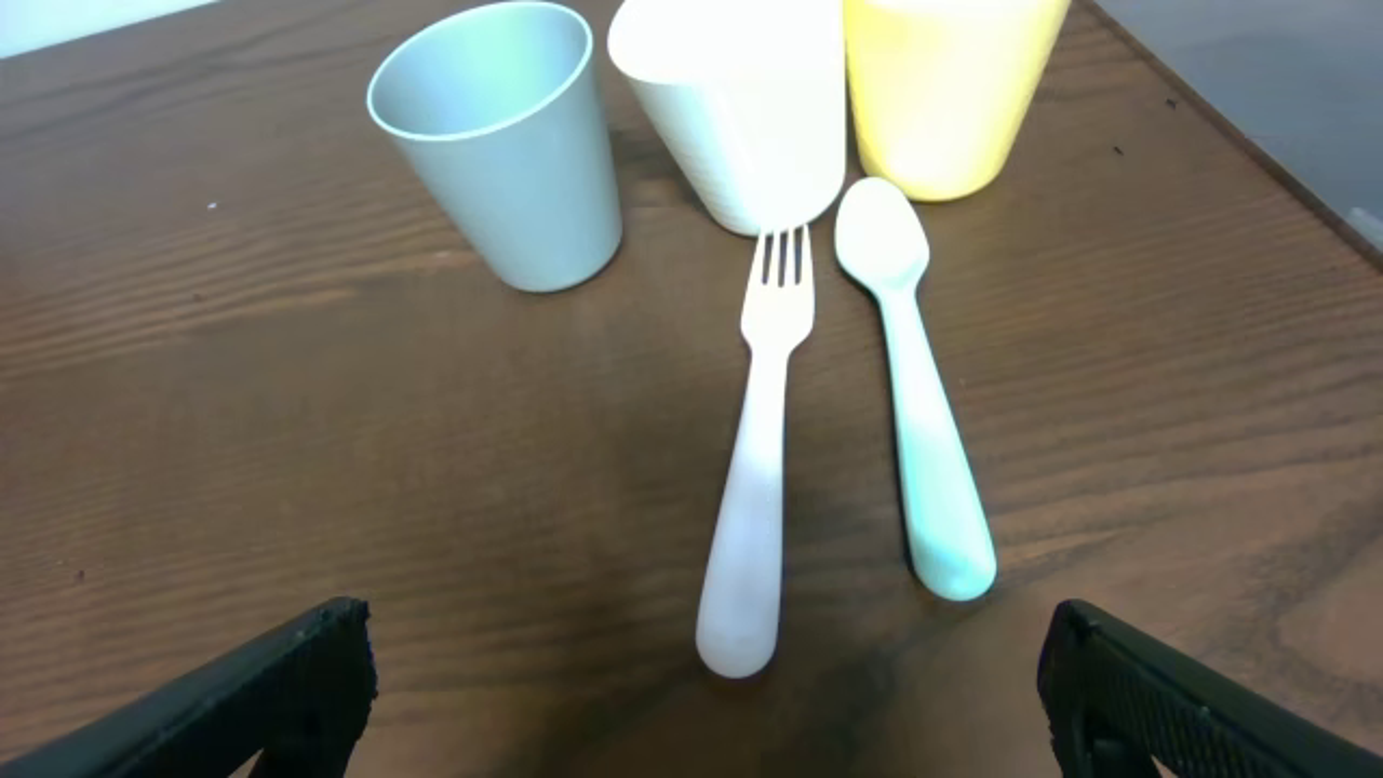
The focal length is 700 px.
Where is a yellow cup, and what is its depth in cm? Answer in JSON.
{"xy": [943, 55], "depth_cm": 21.7}
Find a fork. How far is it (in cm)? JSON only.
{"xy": [737, 619], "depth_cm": 18.8}
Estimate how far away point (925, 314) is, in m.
0.248
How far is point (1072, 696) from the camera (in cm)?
8.5
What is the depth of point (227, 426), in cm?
26.8
